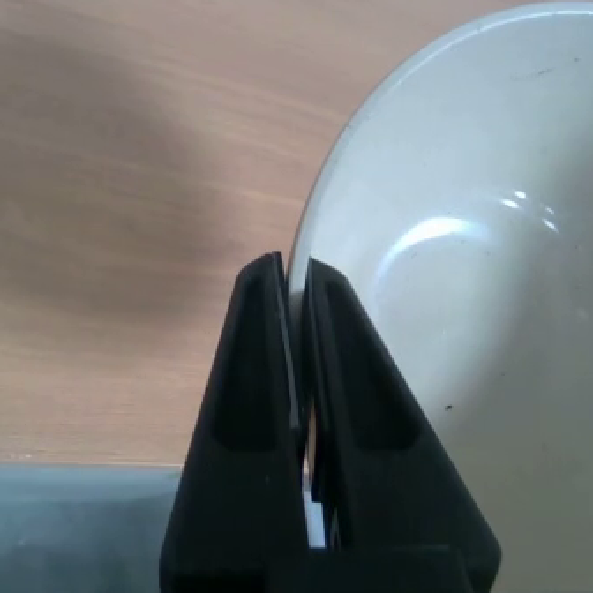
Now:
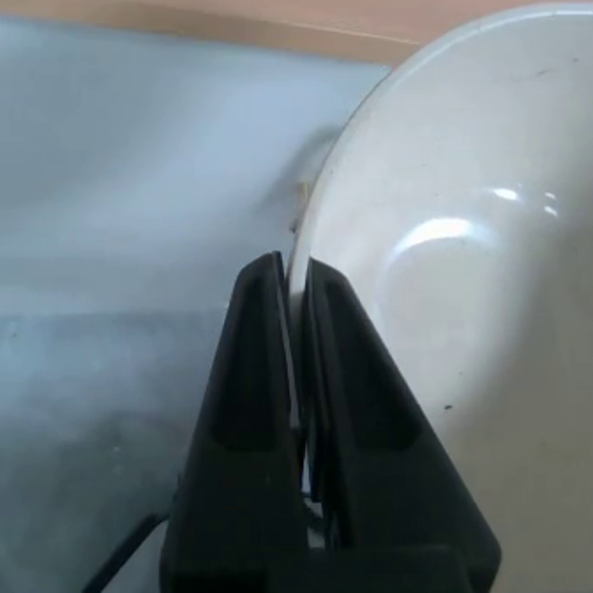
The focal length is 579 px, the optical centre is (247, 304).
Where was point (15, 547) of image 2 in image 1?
out of view
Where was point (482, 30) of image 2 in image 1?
moved
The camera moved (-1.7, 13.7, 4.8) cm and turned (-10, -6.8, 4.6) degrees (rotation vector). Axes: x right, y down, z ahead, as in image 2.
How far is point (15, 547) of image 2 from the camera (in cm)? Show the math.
Same point in image 1: out of view, so can't triangulate
Depth ≈ 78.3 cm
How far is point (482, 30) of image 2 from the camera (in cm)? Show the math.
Same point in image 1: it moved, so can't triangulate
Depth ≈ 11.3 cm
